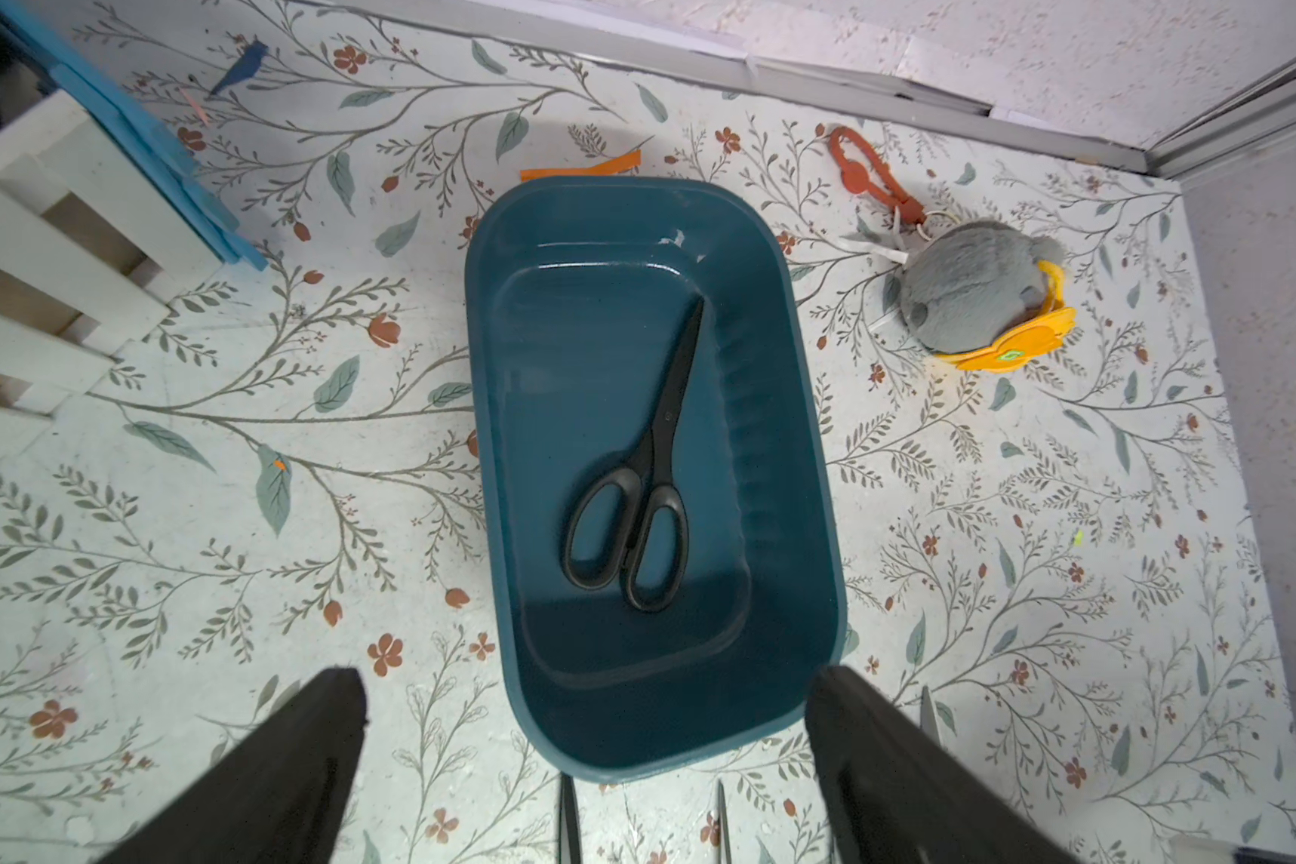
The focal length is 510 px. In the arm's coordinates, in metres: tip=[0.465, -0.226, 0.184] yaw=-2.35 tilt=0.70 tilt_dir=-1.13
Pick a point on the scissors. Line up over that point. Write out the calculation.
Scissors: pixel (641, 475)
Going straight down, the gripper lands at: (506, 574)
Offset right in the picture ≈ 0.074 m
Offset up in the picture ≈ 0.049 m
Picture right, in the arm's axes = (cos(yaw), sin(yaw)) = (cos(-2.35), sin(-2.35)) = (-0.703, -0.711)
Picture up, in the arm's axes = (-sin(yaw), cos(yaw)) = (0.711, -0.703)
Move = offset right * picture right + offset up * picture up = 0.074 * (-0.703, -0.711) + 0.049 * (0.711, -0.703) = (-0.017, -0.087) m
Target = tip + move = (0.465, -0.226) + (-0.017, -0.087) = (0.448, -0.313) m
Length of the move = sqrt((-0.017)^2 + (-0.087)^2) = 0.089 m
Lined up before the move (within 0.02 m)? 0.089 >= 0.02, so no
